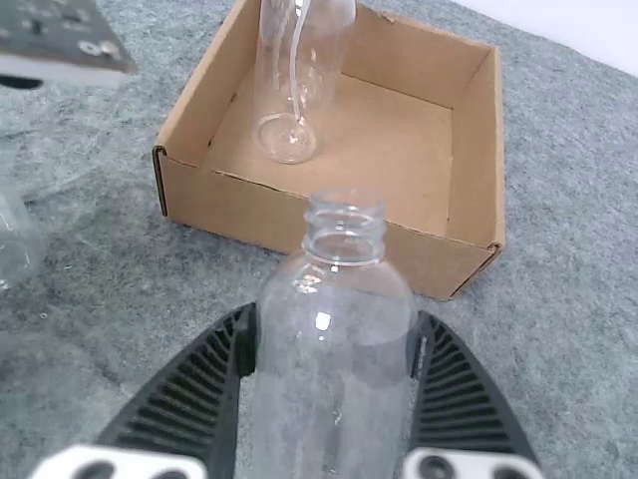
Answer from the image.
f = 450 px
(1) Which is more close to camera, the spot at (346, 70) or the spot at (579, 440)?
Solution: Should be the spot at (579, 440).
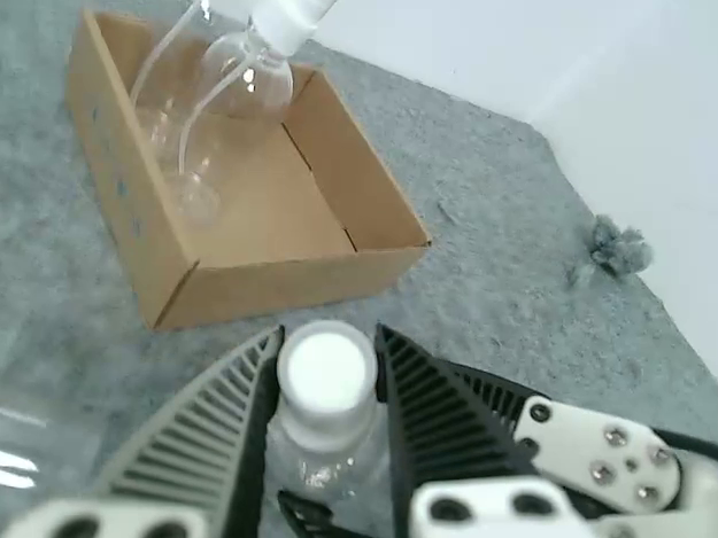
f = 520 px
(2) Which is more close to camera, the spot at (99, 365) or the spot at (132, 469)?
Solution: Should be the spot at (132, 469).
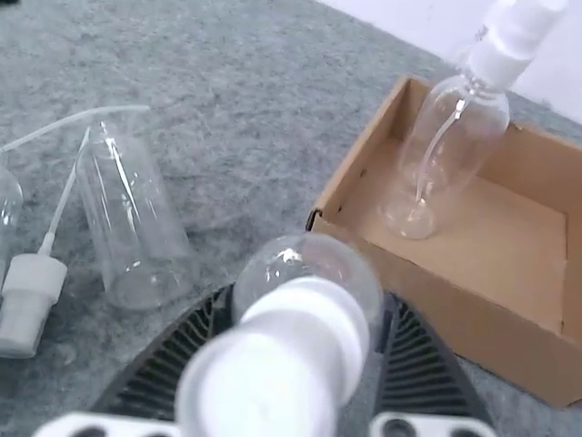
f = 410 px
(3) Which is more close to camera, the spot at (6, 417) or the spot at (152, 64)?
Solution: Should be the spot at (6, 417).
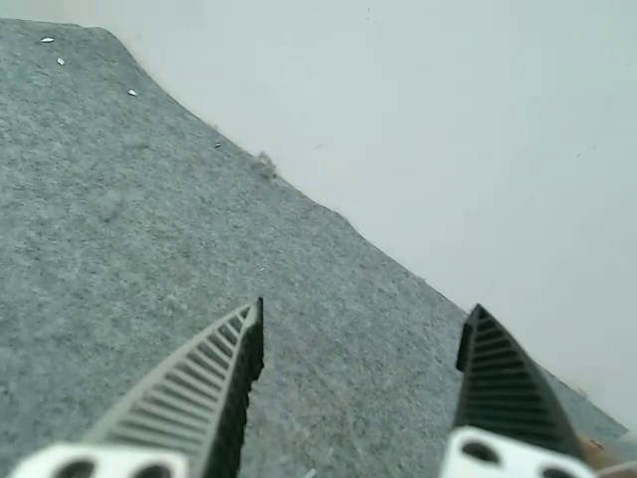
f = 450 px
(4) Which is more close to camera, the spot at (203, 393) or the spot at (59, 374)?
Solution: Should be the spot at (203, 393).
